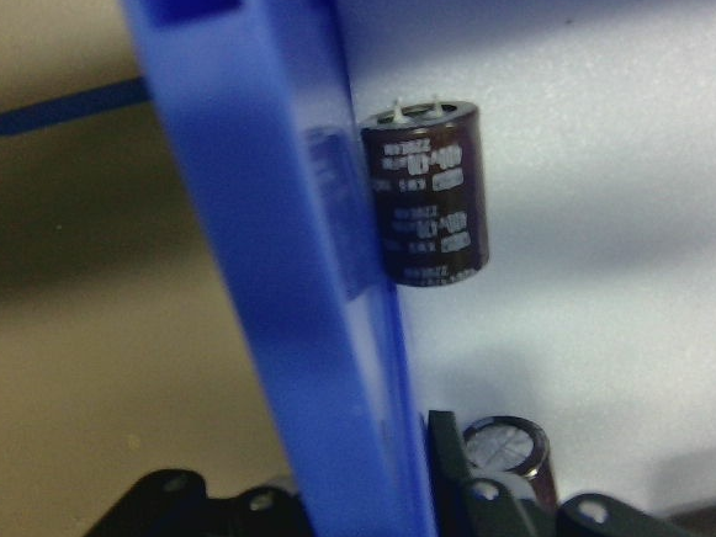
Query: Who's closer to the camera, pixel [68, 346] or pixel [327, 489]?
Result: pixel [327, 489]
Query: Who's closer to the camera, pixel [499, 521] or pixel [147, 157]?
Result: pixel [499, 521]
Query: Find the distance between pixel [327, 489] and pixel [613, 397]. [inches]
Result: 9.5
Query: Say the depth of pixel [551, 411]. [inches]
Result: 11.4
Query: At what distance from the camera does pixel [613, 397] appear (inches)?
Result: 11.3
